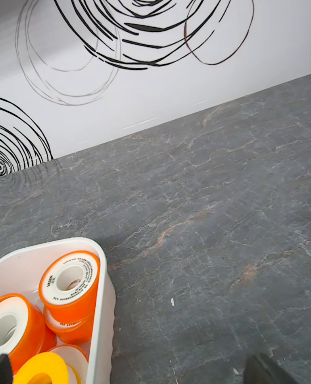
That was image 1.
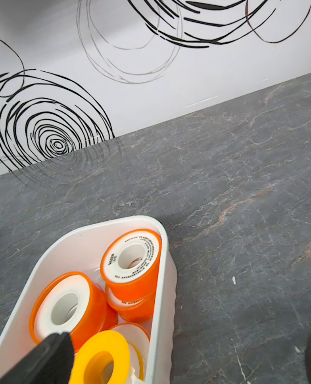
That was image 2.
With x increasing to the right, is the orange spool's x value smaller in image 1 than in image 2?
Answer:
yes
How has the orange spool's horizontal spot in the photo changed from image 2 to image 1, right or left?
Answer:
left
